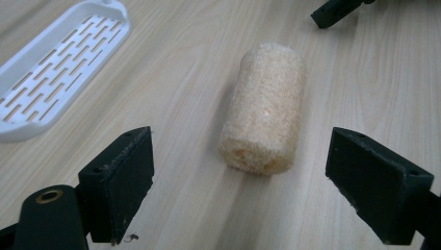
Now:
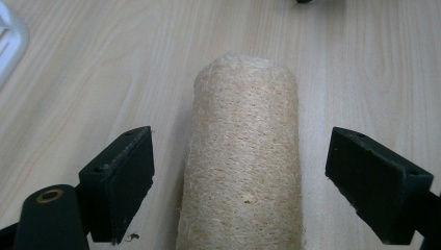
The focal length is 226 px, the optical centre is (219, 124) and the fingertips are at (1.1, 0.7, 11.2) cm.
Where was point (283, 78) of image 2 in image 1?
[297, 60]
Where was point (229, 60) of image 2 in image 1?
[265, 45]
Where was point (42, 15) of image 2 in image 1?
[141, 16]
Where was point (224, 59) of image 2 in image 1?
[262, 44]
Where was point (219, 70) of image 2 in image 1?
[259, 50]
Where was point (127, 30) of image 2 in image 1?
[196, 31]
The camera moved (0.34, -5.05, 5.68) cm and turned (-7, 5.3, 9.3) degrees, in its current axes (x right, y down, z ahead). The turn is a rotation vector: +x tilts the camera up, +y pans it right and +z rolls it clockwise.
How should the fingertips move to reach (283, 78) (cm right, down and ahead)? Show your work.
Same point in image 1: (297, 60)
Lens distortion: small
Without the rotation = (297, 60) rotated by (7, -5.3, -9.3) degrees = (264, 21)
Disparity in y = 21 − 78 = -57 px
Pixels from centre = 21 − 124 = -103 px
Depth = (focal length × move down − pixels from centre × move ahead) ÷ disparity = (226 × (-5.05) − (-103) × 5.68) ÷ (-57) = (-1141.3 − (-585.04)) ÷ (-57) = -556.26 ÷ (-57) = 9.8 cm
Right of the camera = (x − centre x) × depth ÷ focal length = (283 − 219) × 9.8 ÷ 226 = 2.8 cm
Down from the camera = (y − centre y) × depth ÷ focal length = (78 − 124) × 9.8 ÷ 226 = -2.0 cm
Offset = (right, down, depth) − fingertips = (2.8, -2.0, 9.8) − (1.1, 0.7, 11.2) = (1.7, -2.7, -1.4) cm
Between the fingers? no
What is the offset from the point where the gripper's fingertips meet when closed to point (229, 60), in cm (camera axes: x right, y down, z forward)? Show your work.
Same point in image 1: (265, 45)
Lens distortion: small
Without the rotation = (265, 45) rotated by (7, -5.3, -9.3) degrees = (229, 9)
Disparity in y = 9 − 60 = -51 px
Pixels from centre = 9 − 124 = -115 px
Depth = (focal length × move down − pixels from centre × move ahead) ÷ disparity = (226 × (-5.05) − (-115) × 5.68) ÷ (-51) = (-1141.3 − (-653.2)) ÷ (-51) = -488.1 ÷ (-51) = 9.6 cm
Right of the camera = (x − centre x) × depth ÷ focal length = (229 − 219) × 9.6 ÷ 226 = 0.4 cm
Down from the camera = (y − centre y) × depth ÷ focal length = (60 − 124) × 9.6 ÷ 226 = -2.7 cm
Offset = (right, down, depth) − fingertips = (0.4, -2.7, 9.6) − (1.1, 0.7, 11.2) = (-0.7, -3.4, -1.6) cm
Between the fingers? no
